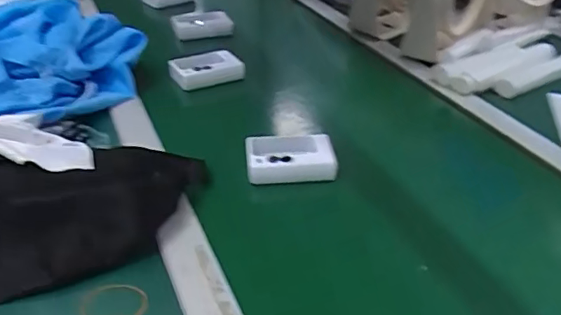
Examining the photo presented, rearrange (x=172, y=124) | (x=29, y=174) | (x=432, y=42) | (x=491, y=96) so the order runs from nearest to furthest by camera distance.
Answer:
(x=29, y=174), (x=491, y=96), (x=432, y=42), (x=172, y=124)

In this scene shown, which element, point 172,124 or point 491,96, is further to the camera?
point 172,124

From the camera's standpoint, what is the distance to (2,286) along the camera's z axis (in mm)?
443

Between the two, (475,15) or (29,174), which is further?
(475,15)

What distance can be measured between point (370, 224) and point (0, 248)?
2.140 feet

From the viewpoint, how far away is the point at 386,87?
2.881ft

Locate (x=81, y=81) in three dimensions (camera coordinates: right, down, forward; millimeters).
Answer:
(-256, -98, 691)

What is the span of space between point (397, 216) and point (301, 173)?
44.4cm

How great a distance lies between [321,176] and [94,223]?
0.240m

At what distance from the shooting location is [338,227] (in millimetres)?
922

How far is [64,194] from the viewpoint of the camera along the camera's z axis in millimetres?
478

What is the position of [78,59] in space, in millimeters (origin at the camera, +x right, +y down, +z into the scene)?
(-261, -127, 695)

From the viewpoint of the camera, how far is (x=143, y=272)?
46.3 centimetres

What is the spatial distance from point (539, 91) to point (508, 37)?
5.32 inches

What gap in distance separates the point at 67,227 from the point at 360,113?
0.575 m

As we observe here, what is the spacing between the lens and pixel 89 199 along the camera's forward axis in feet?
1.568

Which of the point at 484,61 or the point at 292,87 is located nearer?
the point at 484,61

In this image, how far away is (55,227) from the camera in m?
0.464

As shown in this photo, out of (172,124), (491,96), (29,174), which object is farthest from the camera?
(172,124)

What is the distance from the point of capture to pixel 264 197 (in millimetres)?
602

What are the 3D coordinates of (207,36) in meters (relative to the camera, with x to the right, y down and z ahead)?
(-0.120, -0.203, 0.890)

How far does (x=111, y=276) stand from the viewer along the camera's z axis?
0.457m

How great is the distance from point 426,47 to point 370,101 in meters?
0.126
